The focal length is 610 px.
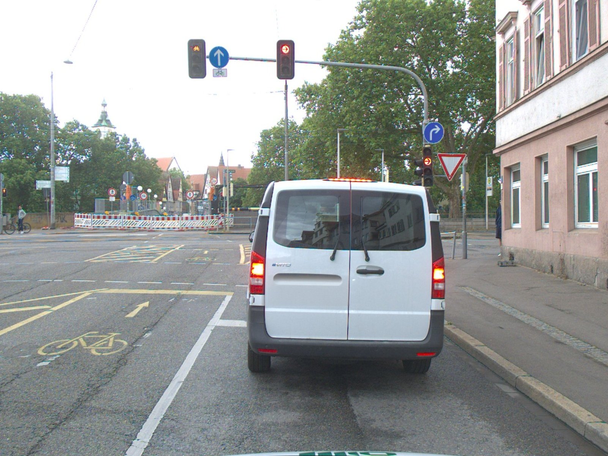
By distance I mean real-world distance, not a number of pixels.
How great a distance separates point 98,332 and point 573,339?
6.18m

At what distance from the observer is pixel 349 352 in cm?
536

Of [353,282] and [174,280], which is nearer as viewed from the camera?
[353,282]

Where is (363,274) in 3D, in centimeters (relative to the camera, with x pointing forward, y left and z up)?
(541, -52, -40)

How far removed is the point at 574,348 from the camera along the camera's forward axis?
23.7 feet

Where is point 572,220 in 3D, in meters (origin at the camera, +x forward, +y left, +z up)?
(13.93, -6.15, 0.17)

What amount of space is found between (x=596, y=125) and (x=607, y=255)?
100 inches

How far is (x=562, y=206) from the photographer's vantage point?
1434 cm

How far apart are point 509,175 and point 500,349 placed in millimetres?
12951

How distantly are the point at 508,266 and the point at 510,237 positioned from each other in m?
1.93

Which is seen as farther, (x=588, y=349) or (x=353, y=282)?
(x=588, y=349)

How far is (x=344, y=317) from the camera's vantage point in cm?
546

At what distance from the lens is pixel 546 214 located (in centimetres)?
1607

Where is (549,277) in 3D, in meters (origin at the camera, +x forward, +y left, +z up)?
(14.15, -5.71, -1.10)

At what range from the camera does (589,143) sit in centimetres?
1322

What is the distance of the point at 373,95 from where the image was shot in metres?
41.5

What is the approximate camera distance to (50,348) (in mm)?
7123

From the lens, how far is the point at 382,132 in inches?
1639

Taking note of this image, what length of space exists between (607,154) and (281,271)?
30.0 ft

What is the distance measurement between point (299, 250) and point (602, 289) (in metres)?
8.95

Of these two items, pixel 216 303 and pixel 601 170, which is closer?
pixel 216 303

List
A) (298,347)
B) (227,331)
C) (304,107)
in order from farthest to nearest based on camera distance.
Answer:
(304,107), (227,331), (298,347)

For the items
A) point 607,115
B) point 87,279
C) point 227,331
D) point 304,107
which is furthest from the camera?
point 304,107
